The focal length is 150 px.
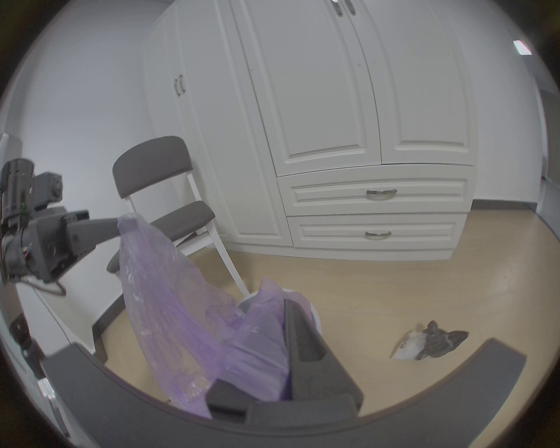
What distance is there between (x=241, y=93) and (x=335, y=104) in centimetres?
36.3

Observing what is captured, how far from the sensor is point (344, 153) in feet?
1.535

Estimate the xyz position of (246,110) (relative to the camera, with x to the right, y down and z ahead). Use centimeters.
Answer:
(-13.2, -44.6, 50.1)

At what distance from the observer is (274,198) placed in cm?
67.1

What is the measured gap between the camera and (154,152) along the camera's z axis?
1.735 ft

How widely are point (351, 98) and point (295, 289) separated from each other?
2.489ft

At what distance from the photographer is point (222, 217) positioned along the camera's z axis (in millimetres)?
873

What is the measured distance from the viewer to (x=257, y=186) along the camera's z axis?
670 millimetres

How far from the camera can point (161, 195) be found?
2.965ft

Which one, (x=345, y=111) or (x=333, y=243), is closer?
(x=345, y=111)

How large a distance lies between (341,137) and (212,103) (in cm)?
56.7

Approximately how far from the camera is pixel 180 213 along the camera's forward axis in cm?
53.7

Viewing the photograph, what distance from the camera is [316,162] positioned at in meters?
0.519

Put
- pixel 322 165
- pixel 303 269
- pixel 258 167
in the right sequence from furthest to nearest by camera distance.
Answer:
pixel 303 269 → pixel 258 167 → pixel 322 165

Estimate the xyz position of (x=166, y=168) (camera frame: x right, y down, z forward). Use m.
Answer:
(-0.531, -0.262, 0.575)

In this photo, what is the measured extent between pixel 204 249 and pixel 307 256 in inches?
33.21

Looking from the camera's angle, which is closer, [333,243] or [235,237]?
[333,243]

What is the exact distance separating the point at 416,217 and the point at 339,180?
0.344m

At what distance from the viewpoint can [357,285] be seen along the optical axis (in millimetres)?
565

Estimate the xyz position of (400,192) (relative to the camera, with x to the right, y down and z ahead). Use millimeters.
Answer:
(424, -113, 442)

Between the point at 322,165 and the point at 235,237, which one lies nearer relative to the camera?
the point at 322,165

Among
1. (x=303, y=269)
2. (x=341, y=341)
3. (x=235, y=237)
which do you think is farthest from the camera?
(x=235, y=237)

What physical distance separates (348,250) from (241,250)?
663 millimetres
